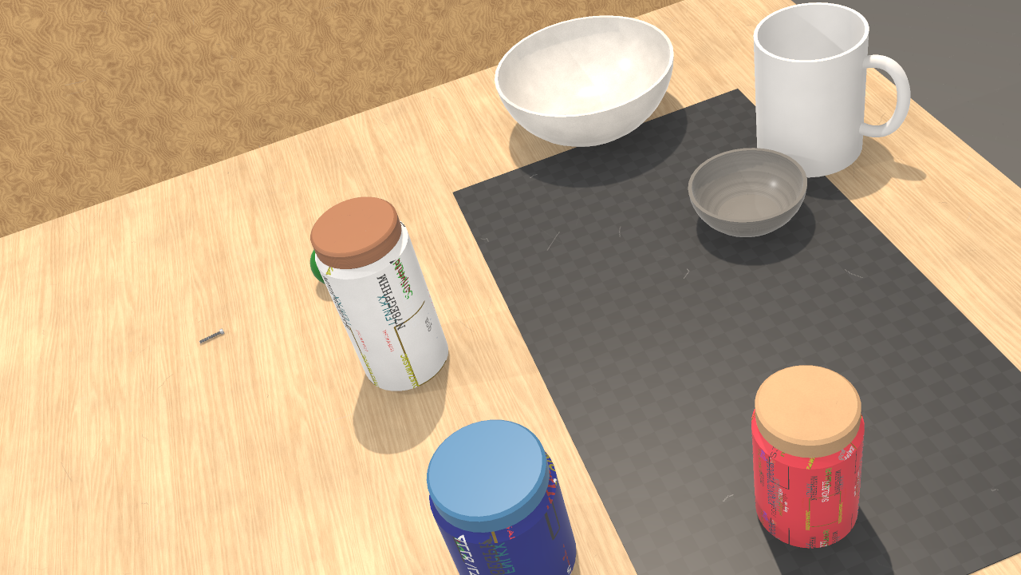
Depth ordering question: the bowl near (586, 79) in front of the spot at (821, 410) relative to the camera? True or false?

false

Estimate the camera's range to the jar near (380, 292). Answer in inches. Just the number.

27.1

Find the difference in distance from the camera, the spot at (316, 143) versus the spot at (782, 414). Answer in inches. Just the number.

19.0

